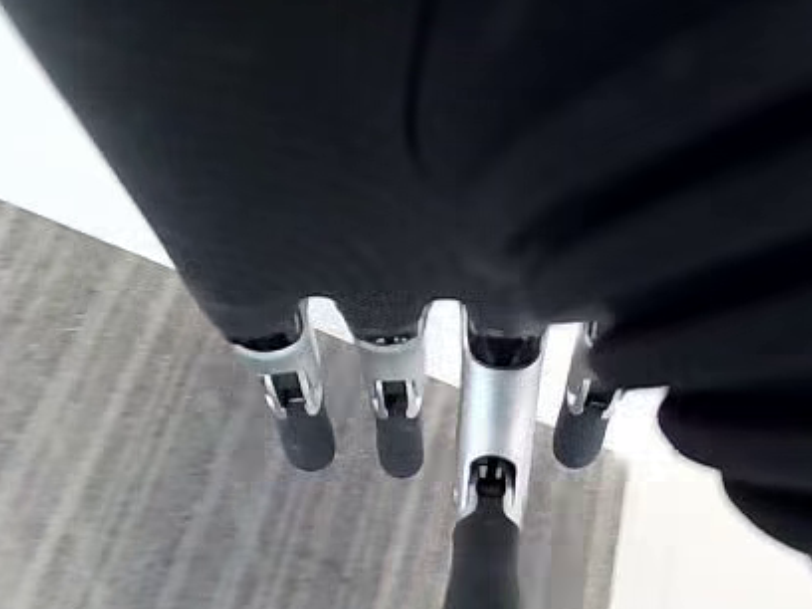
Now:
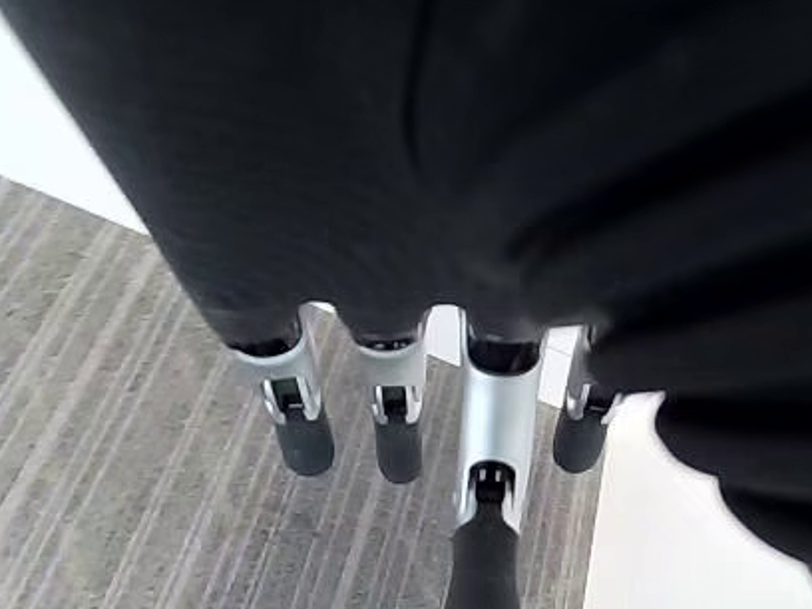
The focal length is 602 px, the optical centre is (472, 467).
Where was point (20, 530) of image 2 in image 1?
[48, 588]
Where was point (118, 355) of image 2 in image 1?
[139, 398]
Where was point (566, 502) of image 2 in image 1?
[585, 539]
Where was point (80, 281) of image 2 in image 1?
[96, 319]
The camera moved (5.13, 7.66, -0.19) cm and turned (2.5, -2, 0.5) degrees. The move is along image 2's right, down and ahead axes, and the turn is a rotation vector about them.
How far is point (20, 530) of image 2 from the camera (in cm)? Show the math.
Match in image 1: (48, 588)
Lens distortion: small
With the camera's turn undone = (48, 588) rotated by (-2.5, 2, -0.5) degrees = (76, 616)
Disparity in y = 616 - 530 = 86 px
Pixels from centre = 616 - 467 = 149 px
Depth = (focal length * move down - pixels from centre * move ahead) / disparity = (602 * 7.66 - 149 * (-0.19)) / 86 = (4611.32 - (-28.31)) / 86 = 4639.63 / 86 = 53.9 cm
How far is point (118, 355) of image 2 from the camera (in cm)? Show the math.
Match in image 1: (139, 398)
Lens distortion: small
With the camera's turn undone = (139, 398) rotated by (-2.5, 2, -0.5) degrees = (167, 428)
Disparity in y = 428 - 355 = 73 px
Pixels from centre = 428 - 467 = -39 px
Depth = (focal length * move down - pixels from centre * move ahead) / disparity = (602 * 7.66 - (-39) * (-0.19)) / 73 = (4611.32 - 7.41) / 73 = 4603.91 / 73 = 63.1 cm
